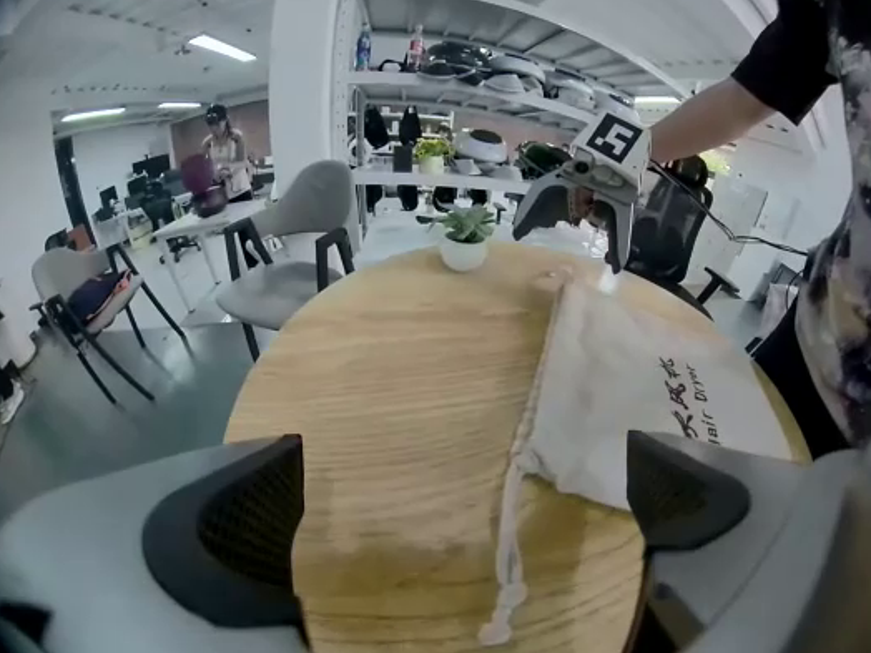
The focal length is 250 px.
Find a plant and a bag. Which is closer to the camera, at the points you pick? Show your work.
Plant: at (466, 226), depth ≈ 28.4 cm
Bag: at (614, 371), depth ≈ 20.3 cm
Comparison: 20.3 < 28.4
Closer: bag
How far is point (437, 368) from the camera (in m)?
0.193
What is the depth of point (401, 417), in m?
0.154
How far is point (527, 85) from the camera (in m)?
0.915
